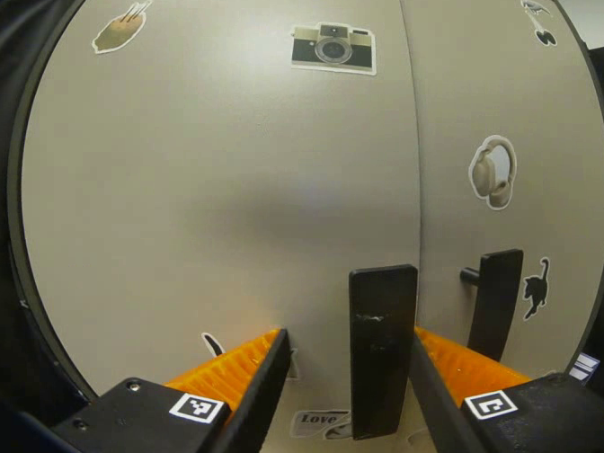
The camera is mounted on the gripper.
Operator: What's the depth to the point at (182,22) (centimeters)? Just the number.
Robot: 12.2
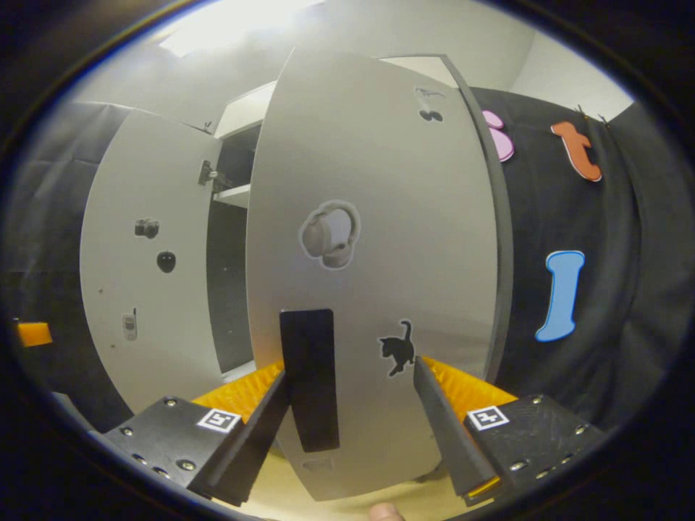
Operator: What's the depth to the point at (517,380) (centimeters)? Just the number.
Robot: 48.3
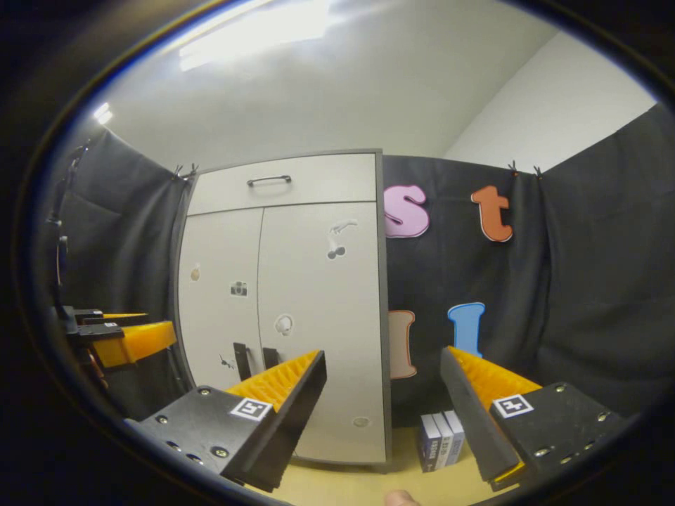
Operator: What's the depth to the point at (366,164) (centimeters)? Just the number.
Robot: 52.0
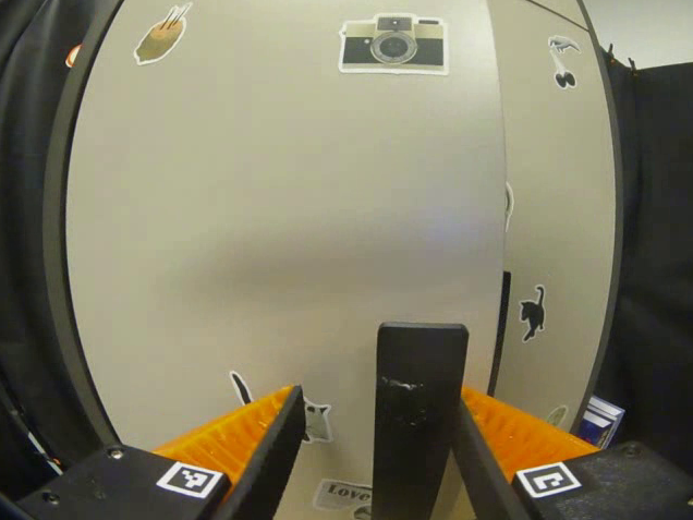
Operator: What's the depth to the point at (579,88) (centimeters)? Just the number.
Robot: 25.8
